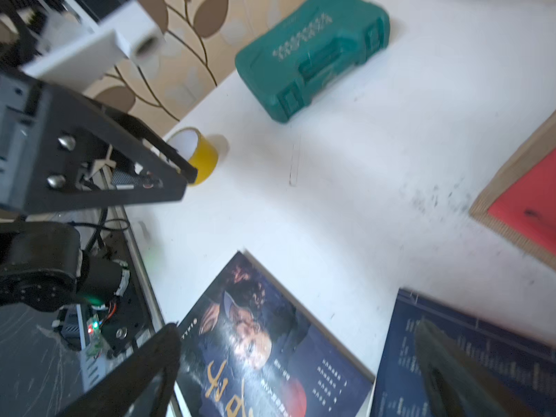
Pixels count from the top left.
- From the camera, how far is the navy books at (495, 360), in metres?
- 0.18 metres
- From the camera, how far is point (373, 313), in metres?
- 0.25 metres
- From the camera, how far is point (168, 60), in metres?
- 0.56 metres
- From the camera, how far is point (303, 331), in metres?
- 0.25 metres
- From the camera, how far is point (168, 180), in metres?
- 0.18 metres
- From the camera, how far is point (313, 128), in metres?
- 0.40 metres
